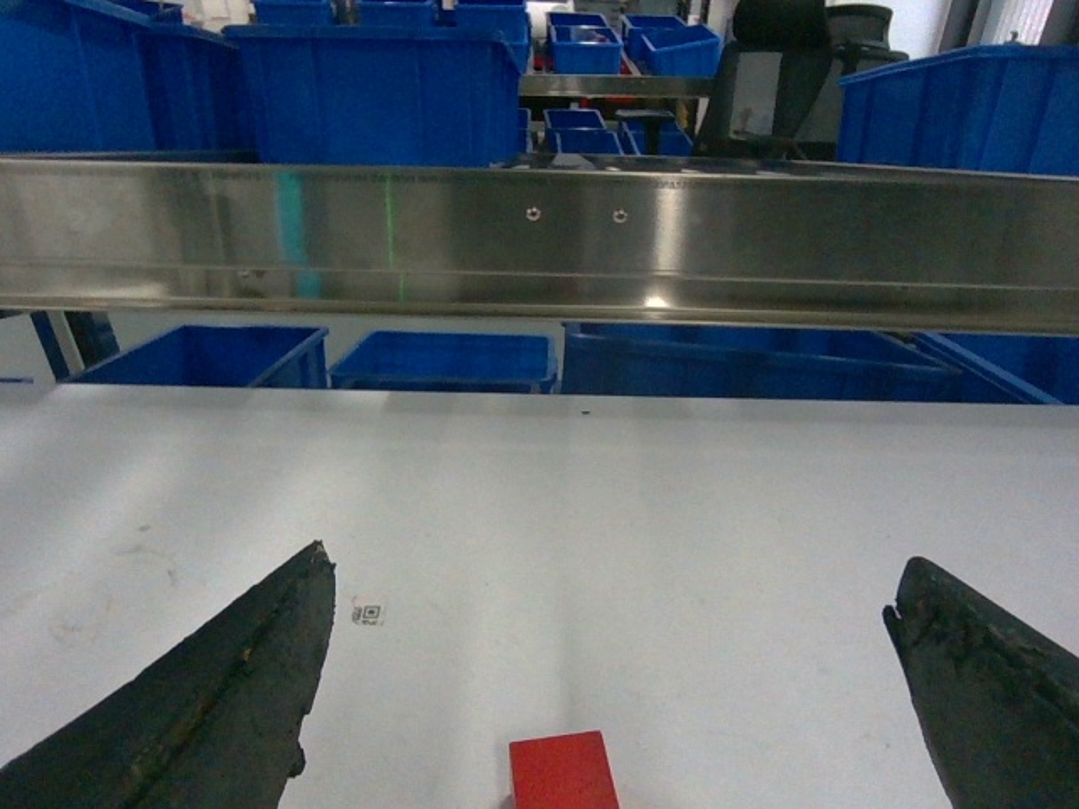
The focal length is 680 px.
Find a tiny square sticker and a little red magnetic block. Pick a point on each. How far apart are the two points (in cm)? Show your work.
Tiny square sticker: pixel (366, 616), depth ≈ 34.3 cm
Little red magnetic block: pixel (562, 771), depth ≈ 23.9 cm
Gap in the image plane ≈ 10.1 cm
Depth gap = 34.3 − 23.9 = 10.4 cm
Straight-line distance = √(gap in the image plane² + depth gap²) = √(10.1² + 10.4²) = 14.5 cm
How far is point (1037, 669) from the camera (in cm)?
7.8
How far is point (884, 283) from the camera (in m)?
0.457
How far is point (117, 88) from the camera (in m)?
0.754
